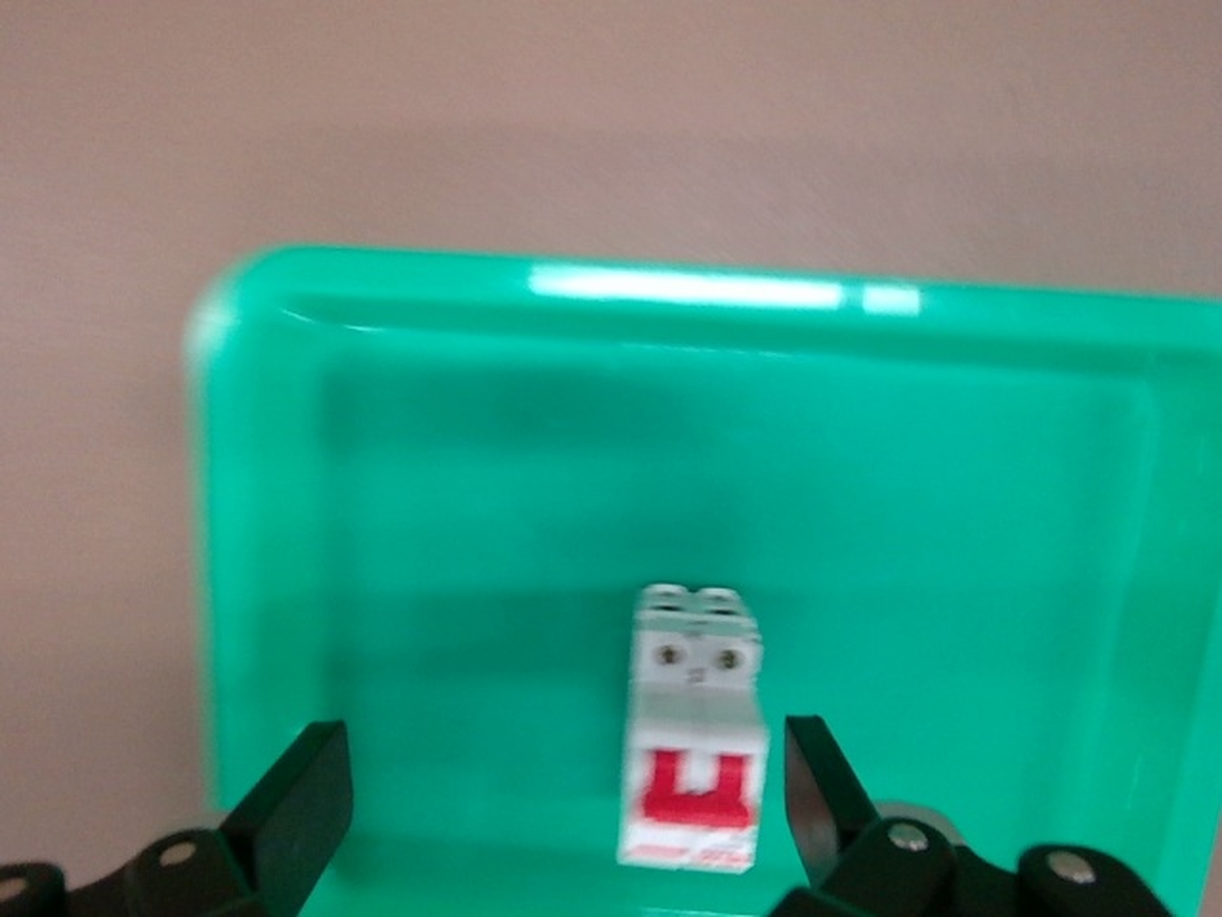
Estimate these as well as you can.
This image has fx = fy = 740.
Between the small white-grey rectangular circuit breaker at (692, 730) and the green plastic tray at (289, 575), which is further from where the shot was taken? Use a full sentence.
Between the green plastic tray at (289, 575) and the small white-grey rectangular circuit breaker at (692, 730), the one lying at greater depth is the green plastic tray.
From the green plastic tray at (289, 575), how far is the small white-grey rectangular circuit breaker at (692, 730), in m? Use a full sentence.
A string stretched from the green plastic tray at (289, 575) to the small white-grey rectangular circuit breaker at (692, 730) would measure 0.149 metres.
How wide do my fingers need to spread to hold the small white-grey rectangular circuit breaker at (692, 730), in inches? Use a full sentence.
The small white-grey rectangular circuit breaker at (692, 730) is roughly 1.5 inches across.
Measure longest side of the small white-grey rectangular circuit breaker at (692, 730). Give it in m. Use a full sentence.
The true length of the small white-grey rectangular circuit breaker at (692, 730), not its pixel size, is 0.087 metres.
